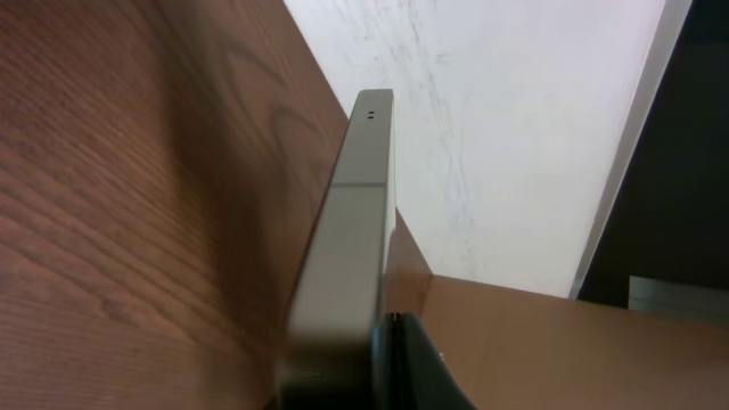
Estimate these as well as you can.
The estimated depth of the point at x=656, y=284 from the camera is 33.6 in.
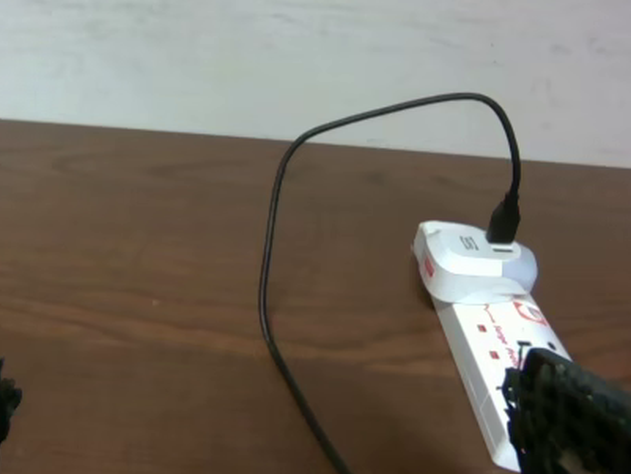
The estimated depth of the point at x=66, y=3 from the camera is 20.0 in.
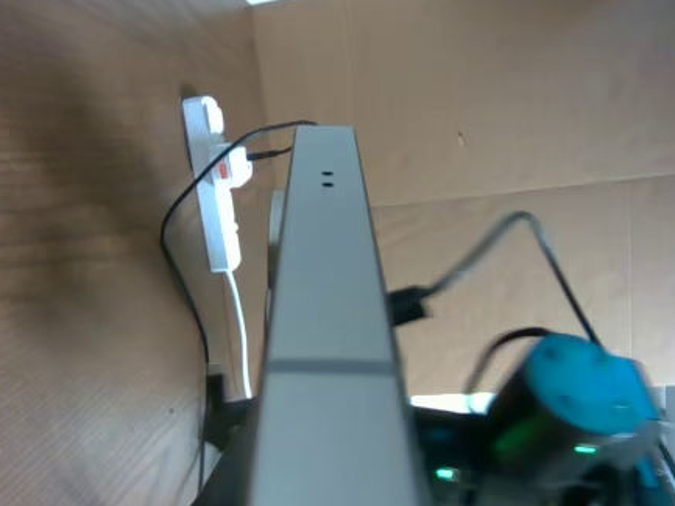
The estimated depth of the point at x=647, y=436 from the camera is 9.2 in.
